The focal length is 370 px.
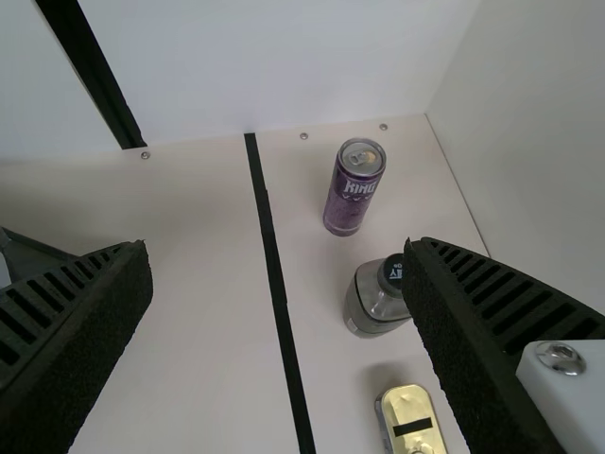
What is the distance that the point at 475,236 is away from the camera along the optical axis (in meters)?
0.551

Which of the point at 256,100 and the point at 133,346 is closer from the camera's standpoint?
the point at 133,346

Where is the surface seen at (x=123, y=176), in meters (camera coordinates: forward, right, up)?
(0.564, -0.275, 0.076)

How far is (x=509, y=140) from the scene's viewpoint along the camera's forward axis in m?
0.465

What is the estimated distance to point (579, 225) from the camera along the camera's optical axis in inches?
15.17

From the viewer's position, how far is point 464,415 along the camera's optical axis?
0.242ft

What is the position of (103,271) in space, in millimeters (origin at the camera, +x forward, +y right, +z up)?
(87, -47, -11)

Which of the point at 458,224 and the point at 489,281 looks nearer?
the point at 489,281

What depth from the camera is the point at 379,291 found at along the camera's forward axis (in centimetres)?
35.9

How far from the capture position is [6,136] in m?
0.523

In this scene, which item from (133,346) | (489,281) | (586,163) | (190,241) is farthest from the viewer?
(190,241)

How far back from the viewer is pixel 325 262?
51.9cm

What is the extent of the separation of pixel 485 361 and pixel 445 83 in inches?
23.74

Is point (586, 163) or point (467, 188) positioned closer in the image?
point (586, 163)

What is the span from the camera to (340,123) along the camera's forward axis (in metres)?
0.636

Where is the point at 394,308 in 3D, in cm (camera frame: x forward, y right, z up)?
(35.9, 8.9, -8.0)

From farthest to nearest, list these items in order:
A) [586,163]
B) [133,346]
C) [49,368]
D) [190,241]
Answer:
1. [190,241]
2. [133,346]
3. [586,163]
4. [49,368]

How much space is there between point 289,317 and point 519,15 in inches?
17.69

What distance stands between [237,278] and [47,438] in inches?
17.51

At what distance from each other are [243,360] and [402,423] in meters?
0.194

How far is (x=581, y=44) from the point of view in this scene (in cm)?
35.2

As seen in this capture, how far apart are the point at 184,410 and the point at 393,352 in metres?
0.261

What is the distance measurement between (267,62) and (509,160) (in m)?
0.343
